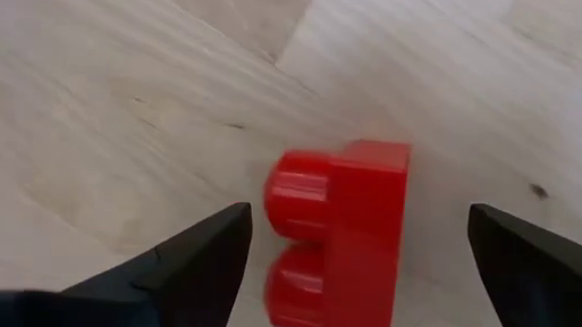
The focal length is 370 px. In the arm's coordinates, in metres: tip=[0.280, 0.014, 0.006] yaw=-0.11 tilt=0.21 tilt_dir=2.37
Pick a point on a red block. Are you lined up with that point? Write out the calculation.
Red block: pixel (335, 192)
Spot straight below the gripper: (362, 214)
Error right in the picture ≈ -0.007 m
Error up in the picture ≈ 0.013 m
Picture right, in the arm's axes = (cos(yaw), sin(yaw)) = (cos(-0.11), sin(-0.11)) = (0.994, -0.110)
Picture up, in the arm's axes = (-sin(yaw), cos(yaw)) = (0.110, 0.994)
Move = error right * picture right + error up * picture up = -0.007 * (0.994, -0.110) + 0.013 * (0.110, 0.994) = (-0.006, 0.014) m
New position = tip + move = (0.280, 0.014) + (-0.006, 0.014) = (0.274, 0.028) m
Length of the move = sqrt((-0.006)^2 + 0.014^2) = 0.015 m
Lined up (within 0.02 m)? 0.015 < 0.02, so yes
